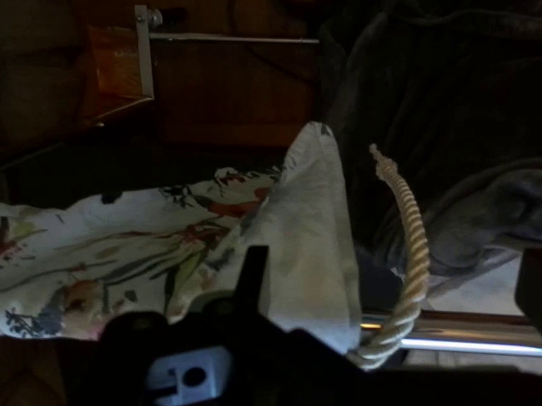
[INFO] the floral cloth @ (152, 249) distance from lens: 31.6 centimetres
[INFO] the surface at (10, 378) distance from lens: 91.5 centimetres
[INFO] the surface at (481, 227) distance from lens: 34.7 centimetres
